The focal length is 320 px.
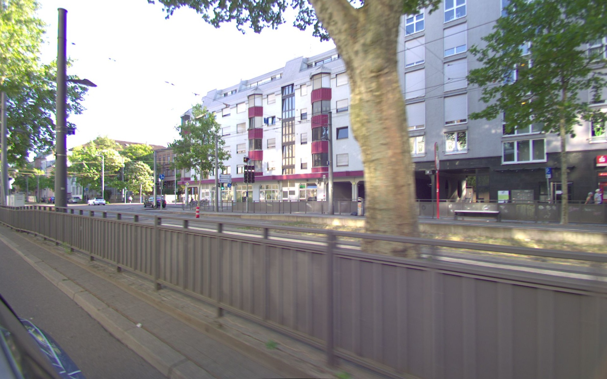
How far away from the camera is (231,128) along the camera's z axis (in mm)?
44762

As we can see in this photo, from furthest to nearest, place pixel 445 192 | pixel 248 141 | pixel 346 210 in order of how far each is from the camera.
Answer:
1. pixel 248 141
2. pixel 445 192
3. pixel 346 210

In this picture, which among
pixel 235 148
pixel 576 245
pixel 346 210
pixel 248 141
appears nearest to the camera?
pixel 576 245

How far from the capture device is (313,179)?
1315 inches

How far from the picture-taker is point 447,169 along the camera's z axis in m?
26.0

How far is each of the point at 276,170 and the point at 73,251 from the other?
32.3 meters

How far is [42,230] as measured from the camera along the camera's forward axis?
28.9ft

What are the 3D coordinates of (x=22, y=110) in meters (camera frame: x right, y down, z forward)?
(-16.14, -4.44, 18.44)

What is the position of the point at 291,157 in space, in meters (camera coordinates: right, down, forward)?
(-0.84, -3.54, 37.40)

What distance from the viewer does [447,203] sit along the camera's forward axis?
101 ft

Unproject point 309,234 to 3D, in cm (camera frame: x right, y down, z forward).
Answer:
(43, 189, 1341)

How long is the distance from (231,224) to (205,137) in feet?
44.1

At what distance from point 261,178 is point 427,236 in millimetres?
29680

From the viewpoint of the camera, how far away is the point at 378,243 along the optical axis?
10.7 m

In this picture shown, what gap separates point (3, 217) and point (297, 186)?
25.8m

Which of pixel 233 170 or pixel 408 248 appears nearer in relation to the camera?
pixel 408 248

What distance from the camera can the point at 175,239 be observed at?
921 centimetres

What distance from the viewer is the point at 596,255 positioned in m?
8.13

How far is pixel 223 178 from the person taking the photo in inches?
1577

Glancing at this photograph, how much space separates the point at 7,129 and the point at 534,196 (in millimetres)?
34409

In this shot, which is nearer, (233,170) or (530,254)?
(530,254)

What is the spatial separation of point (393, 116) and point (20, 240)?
39.6 feet

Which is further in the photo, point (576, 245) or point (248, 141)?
point (248, 141)
